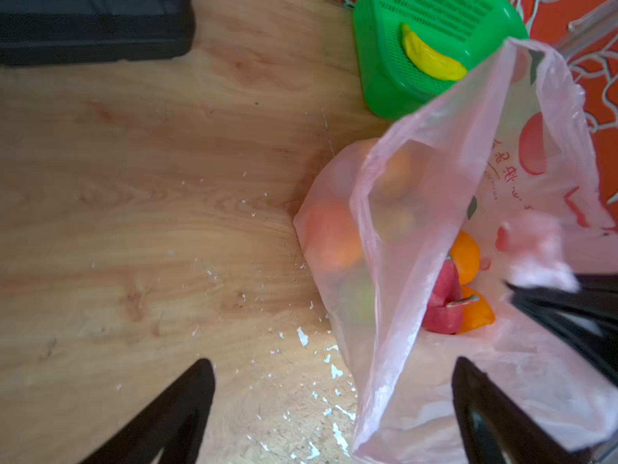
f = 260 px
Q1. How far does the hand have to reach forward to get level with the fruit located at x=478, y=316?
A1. 16.3 cm

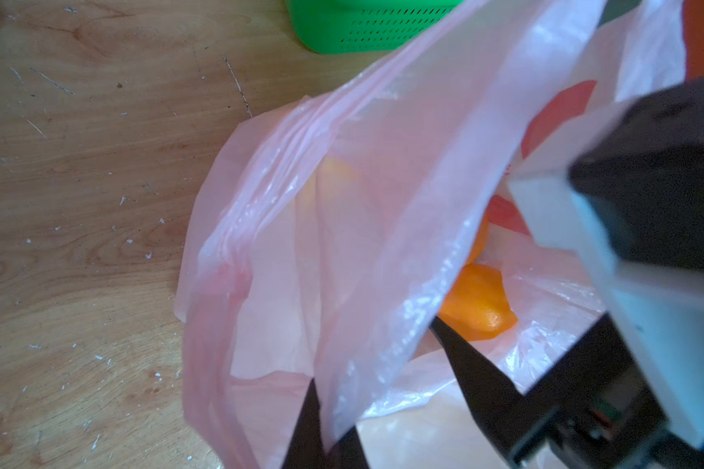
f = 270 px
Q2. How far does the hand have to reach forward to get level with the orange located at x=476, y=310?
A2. 10.5 cm

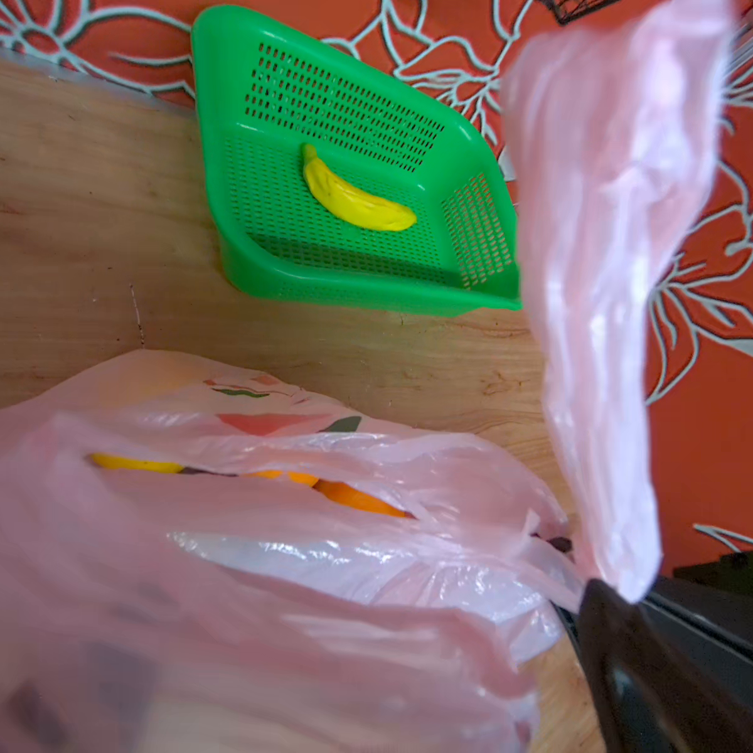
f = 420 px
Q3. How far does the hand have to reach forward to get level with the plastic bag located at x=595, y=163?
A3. 0.8 cm

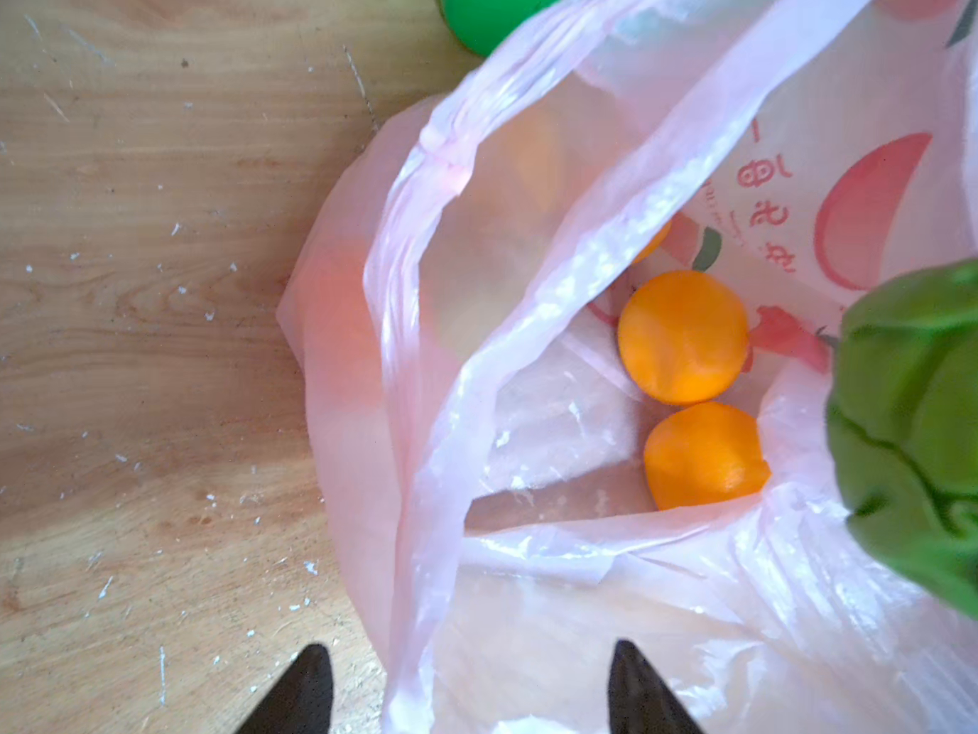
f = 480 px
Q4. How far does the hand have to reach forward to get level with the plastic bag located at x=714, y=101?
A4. 7.2 cm

